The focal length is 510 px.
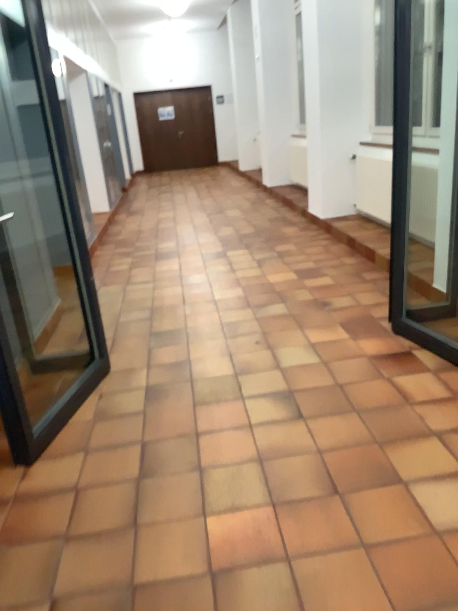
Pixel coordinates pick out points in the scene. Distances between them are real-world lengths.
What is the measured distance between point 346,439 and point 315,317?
1396mm

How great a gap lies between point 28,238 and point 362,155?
10.9ft

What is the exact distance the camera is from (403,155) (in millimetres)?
2799

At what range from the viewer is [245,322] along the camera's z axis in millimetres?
3521

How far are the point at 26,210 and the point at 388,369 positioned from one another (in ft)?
7.23

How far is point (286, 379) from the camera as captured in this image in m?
2.73

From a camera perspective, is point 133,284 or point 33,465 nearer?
point 33,465

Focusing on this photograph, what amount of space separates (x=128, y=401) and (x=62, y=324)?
118 cm

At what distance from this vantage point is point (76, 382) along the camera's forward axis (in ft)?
8.91

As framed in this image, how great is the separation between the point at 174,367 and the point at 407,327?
4.61 feet

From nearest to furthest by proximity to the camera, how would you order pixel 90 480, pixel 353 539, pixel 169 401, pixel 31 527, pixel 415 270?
pixel 353 539 < pixel 31 527 < pixel 90 480 < pixel 169 401 < pixel 415 270

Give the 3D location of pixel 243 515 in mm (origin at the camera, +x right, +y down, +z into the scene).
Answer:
(54, 767, 1820)

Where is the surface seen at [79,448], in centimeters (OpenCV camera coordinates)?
(-67, 67, 229)

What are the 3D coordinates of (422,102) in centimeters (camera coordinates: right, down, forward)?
(165, -166, 436)

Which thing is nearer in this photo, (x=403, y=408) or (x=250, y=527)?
(x=250, y=527)

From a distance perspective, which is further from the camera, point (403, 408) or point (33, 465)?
point (403, 408)

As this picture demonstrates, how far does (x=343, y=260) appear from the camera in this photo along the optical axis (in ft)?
15.3

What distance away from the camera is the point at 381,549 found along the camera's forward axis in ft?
5.34

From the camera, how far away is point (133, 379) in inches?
114

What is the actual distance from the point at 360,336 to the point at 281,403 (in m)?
0.88

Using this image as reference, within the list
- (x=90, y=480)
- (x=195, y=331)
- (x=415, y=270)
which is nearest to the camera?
(x=90, y=480)

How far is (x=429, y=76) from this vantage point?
13.8 feet

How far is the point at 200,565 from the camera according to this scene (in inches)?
64.1
